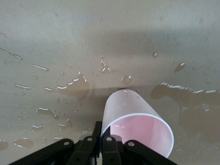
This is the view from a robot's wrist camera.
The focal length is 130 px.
| measured depth of the cup at <137, 125> (cm) | 20 |
| measured distance the spot at pixel <57, 33> to the cup at <137, 125> (cm) | 18 |
| depth to the spot at pixel <102, 123> (cm) | 15 |
| camera depth of the spot at pixel <41, 118> (cm) | 22 |
| the spot at pixel <135, 101> depth from viewpoint (cm) | 15 |
| distance between the spot at pixel <135, 101> and the spot at pixel <12, 17> (cm) | 19 |
